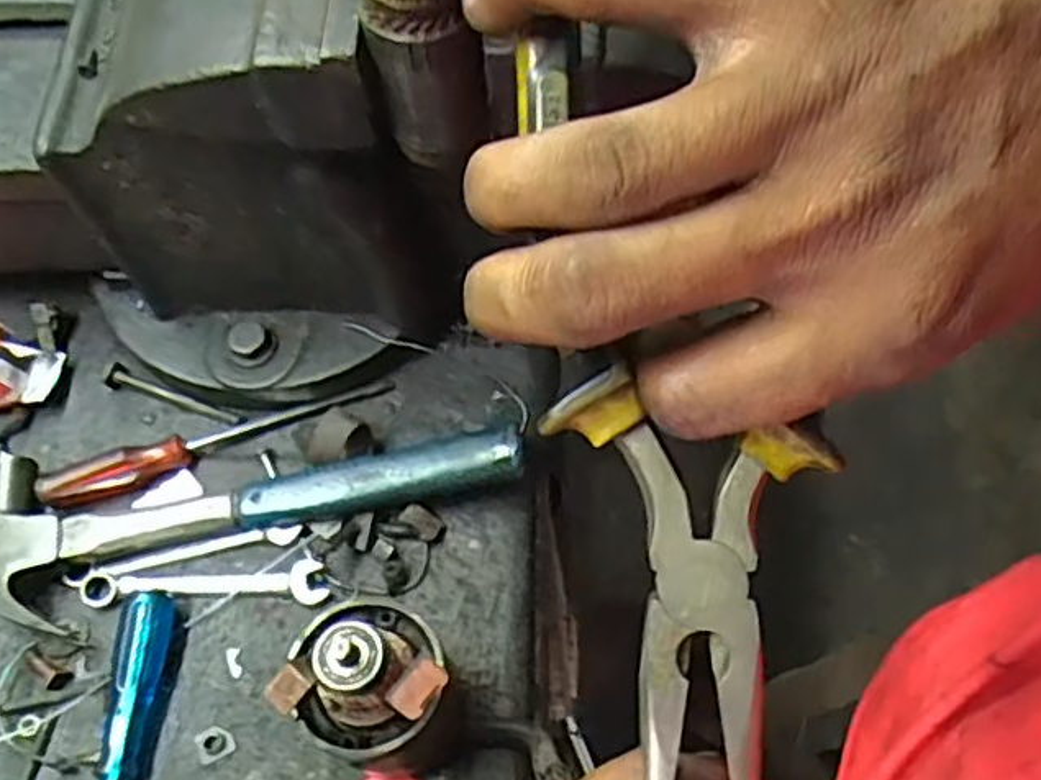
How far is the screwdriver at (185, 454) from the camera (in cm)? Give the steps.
Edge pixels: (38, 502), (389, 384)
Real size across the line of sight ≈ 23.9 cm
Size in pixels = √((389 − 38)² + (502 − 384)²) = 370 px
Focal length ≈ 920 px
Distance from the camera = focal length × real size / size in pixels = 920 × 23.9 / 370 = 59.4 cm
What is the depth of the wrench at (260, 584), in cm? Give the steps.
Edge pixels: (78, 582), (327, 582)
Real size across the line of sight ≈ 15.1 cm
Size in pixels = 327 − 78 = 249 px
Distance from the camera = focal length × real size / size in pixels = 920 × 15.1 / 249 = 55.8 cm
